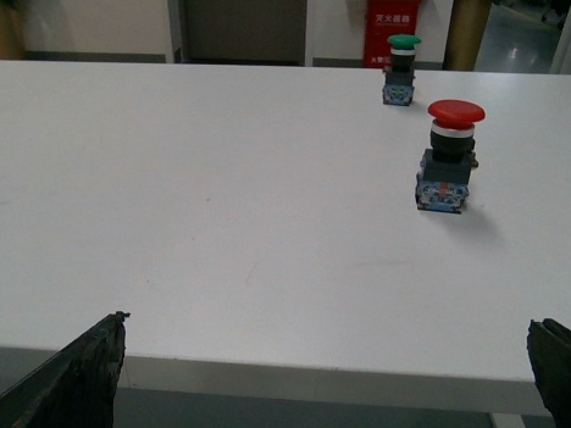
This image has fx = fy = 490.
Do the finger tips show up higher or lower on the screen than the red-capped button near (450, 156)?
lower
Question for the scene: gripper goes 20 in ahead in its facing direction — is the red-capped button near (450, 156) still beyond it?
no
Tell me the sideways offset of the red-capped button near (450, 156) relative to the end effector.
right: 4.4 in
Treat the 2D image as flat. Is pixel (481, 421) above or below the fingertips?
below
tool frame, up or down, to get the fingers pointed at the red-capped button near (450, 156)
down
